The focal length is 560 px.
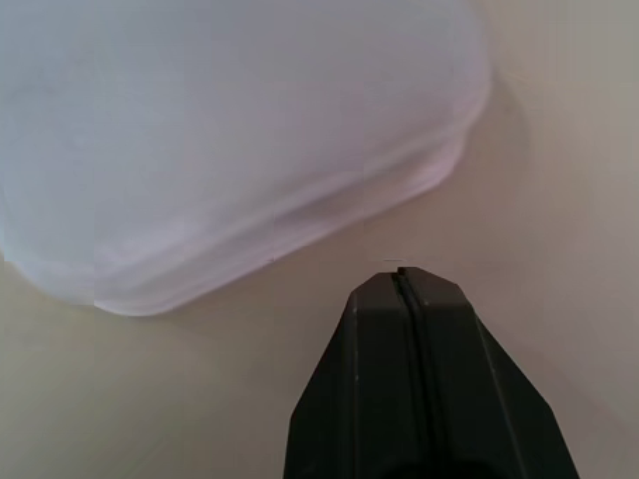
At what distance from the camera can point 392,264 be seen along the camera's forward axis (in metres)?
0.10

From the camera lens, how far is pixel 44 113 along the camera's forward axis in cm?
8.7

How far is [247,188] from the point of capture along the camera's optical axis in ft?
0.27

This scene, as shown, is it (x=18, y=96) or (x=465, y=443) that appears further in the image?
(x=18, y=96)

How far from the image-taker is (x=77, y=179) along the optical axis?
0.275 feet

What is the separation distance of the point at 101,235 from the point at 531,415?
0.06 m

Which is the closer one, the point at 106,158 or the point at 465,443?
the point at 465,443

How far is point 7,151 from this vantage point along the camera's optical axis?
8.6cm

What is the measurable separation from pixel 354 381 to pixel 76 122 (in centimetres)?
5.8

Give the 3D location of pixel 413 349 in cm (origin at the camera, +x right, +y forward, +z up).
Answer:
(1.1, 6.6, -1.3)

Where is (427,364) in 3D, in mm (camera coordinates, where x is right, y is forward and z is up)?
(13, 64, -15)

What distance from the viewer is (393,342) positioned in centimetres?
6.8

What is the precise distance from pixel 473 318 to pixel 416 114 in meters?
0.03

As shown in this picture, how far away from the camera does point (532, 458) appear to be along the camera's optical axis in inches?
2.20

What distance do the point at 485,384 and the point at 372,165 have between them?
0.04 meters

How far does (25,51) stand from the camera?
0.09 m

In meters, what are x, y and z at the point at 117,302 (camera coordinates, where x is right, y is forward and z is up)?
(-0.031, 0.089, -0.010)

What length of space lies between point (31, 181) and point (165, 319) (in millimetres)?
30

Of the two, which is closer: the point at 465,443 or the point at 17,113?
the point at 465,443

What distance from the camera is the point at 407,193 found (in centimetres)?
10.0
